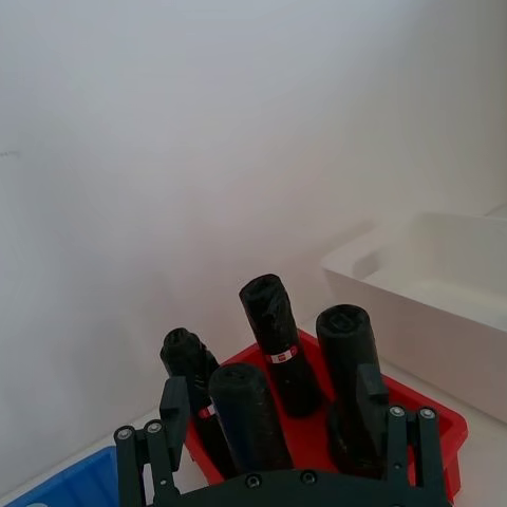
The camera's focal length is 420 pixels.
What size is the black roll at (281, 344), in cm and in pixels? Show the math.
Real size: about 15.5 cm
Endpoints: (256, 277), (308, 413)
Size in the image = sqrt((308 - 256)^2 + (413 - 277)^2) = 146 px
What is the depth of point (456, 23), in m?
0.681
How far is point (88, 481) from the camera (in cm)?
38.4
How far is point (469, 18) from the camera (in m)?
0.692
